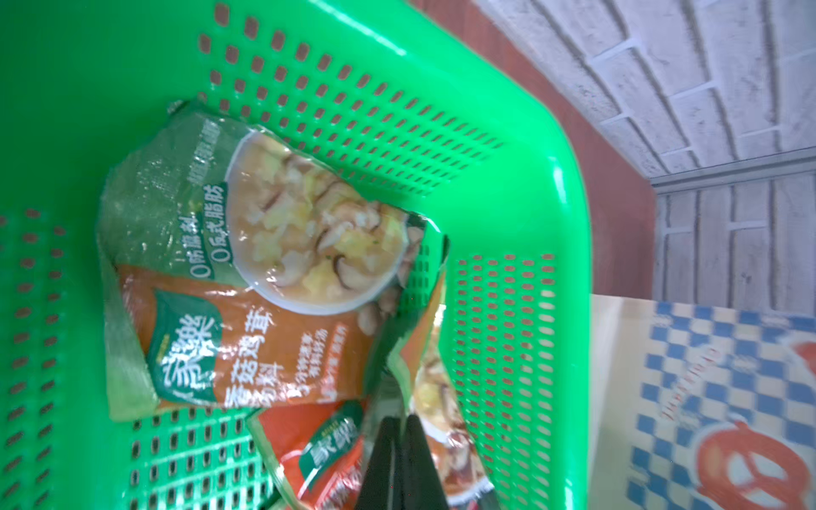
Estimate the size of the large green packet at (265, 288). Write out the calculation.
Actual size ≈ 11.1 cm
Endpoints: (254, 127), (273, 406)
Apparent size = √((273 − 254)² + (406 − 127)²) = 280 px
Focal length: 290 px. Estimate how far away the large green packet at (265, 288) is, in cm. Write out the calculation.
Distance = focal length × actual size / apparent size = 290 × 11.1 / 280 = 11.5 cm
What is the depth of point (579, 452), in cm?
16.0
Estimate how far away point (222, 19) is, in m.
0.081
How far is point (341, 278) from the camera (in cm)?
14.2
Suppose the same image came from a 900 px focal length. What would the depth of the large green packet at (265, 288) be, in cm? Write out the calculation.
Distance = focal length × actual size / apparent size = 900 × 11.1 / 280 = 35.7 cm
